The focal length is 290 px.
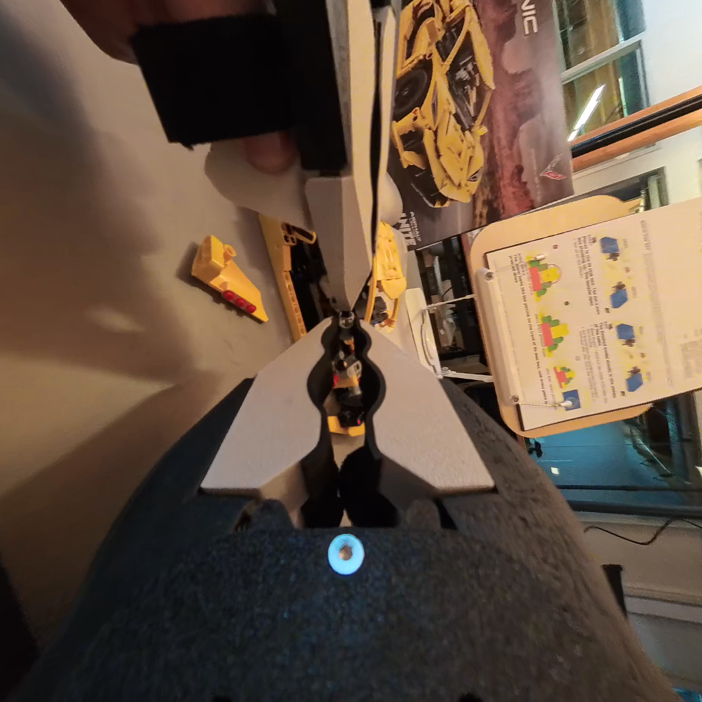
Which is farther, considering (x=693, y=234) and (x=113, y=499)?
(x=693, y=234)

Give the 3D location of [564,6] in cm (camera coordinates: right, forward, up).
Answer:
(215.2, 296.6, 347.4)

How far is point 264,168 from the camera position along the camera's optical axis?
0.301 feet

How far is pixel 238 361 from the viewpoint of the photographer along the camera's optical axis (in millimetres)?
168

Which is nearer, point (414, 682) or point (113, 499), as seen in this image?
point (414, 682)

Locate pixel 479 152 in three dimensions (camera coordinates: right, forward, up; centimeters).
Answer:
(19.0, 43.7, 29.5)

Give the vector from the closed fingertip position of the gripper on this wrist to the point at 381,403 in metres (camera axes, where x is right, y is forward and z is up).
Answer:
(0.010, -0.067, -0.030)

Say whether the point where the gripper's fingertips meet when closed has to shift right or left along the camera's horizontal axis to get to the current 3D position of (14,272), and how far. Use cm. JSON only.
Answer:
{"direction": "left", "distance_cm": 10.7}

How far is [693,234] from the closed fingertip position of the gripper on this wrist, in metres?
0.603

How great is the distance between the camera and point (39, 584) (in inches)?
3.41

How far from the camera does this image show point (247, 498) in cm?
6.2

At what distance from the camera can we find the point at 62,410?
3.85 inches

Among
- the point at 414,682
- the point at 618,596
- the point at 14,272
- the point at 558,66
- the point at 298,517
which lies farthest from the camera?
the point at 618,596

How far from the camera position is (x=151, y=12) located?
0.083 metres

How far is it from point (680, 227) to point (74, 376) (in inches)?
27.47

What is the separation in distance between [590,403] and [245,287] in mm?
535

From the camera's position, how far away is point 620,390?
1.495 ft

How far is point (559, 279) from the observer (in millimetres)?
445

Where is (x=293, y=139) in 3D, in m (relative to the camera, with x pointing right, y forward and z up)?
(-0.017, 0.087, 0.063)

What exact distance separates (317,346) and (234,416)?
0.132 feet

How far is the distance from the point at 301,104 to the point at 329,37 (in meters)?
0.014

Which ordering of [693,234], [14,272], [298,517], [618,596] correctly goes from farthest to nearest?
[618,596], [693,234], [298,517], [14,272]

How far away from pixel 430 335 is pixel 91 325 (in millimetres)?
575

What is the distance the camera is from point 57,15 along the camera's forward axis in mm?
118

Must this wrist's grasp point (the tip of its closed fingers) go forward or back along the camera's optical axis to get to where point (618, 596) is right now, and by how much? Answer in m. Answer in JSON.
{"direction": "forward", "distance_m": 0.830}

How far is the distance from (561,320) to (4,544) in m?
0.566

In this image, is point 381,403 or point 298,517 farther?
point 298,517
